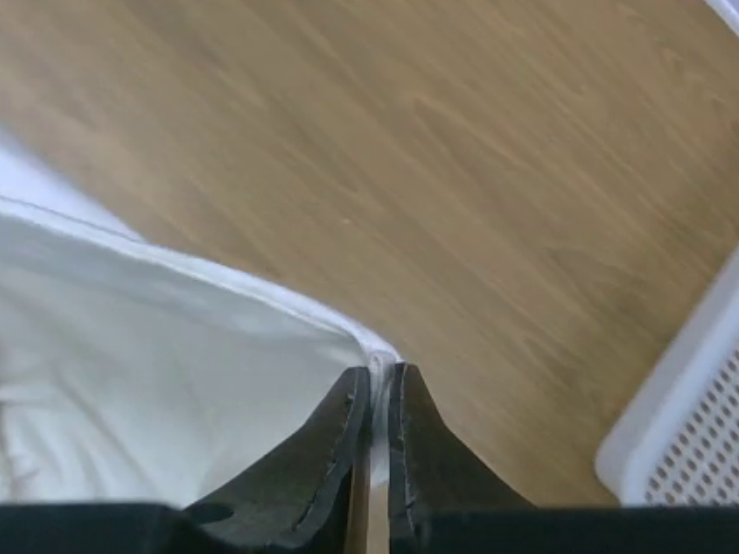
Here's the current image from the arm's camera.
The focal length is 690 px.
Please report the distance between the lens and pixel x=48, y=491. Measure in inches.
14 inches

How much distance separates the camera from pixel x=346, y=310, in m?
0.42 metres

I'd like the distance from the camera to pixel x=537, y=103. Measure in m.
0.47 metres

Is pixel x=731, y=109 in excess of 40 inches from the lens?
no

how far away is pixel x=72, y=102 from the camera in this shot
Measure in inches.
16 inches

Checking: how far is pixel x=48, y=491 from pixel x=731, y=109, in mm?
525 millimetres

